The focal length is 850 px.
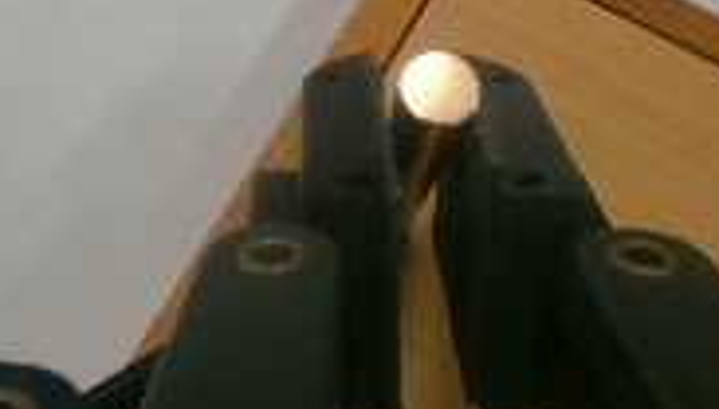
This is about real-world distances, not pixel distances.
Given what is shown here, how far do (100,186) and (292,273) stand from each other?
0.233 ft

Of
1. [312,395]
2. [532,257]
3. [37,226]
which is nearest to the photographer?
[312,395]

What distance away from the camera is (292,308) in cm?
6.8

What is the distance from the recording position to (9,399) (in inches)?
2.52

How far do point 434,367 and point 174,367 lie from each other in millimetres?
57

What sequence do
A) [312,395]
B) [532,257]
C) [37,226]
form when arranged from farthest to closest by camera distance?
[37,226], [532,257], [312,395]

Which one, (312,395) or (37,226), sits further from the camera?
(37,226)

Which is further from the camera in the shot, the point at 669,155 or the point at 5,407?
the point at 669,155

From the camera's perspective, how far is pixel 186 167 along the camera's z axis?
138 millimetres

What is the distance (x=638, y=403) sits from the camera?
0.062 m

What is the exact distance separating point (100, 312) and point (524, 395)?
0.069 m

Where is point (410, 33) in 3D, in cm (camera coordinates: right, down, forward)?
(0.8, -2.9, 14.0)

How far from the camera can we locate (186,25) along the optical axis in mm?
147

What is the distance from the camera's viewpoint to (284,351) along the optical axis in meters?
0.064

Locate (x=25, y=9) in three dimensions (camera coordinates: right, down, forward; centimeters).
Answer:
(-5.8, -3.4, 14.4)

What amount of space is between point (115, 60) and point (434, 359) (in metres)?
0.074

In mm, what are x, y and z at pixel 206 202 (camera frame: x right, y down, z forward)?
(-25, 0, 136)

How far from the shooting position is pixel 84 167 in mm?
135

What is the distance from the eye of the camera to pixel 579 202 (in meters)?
0.079

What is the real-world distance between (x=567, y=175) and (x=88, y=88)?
0.089 metres

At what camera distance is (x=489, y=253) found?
8.1 cm

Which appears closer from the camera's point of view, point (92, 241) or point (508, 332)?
point (508, 332)

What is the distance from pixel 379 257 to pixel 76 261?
0.215ft
